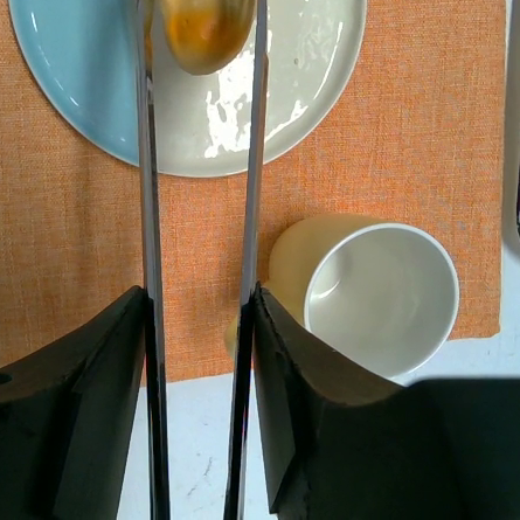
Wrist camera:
- If the yellow cup seen at (376, 292) should be pushed away from the roll seen at (201, 12), do the fingers go on its left or right side in the camera image?
- Left.
- If x runs from the photo's left edge rightward, is the yellow cup seen at (376, 292)'s x minus the roll seen at (201, 12)'s x positive?
- Yes.
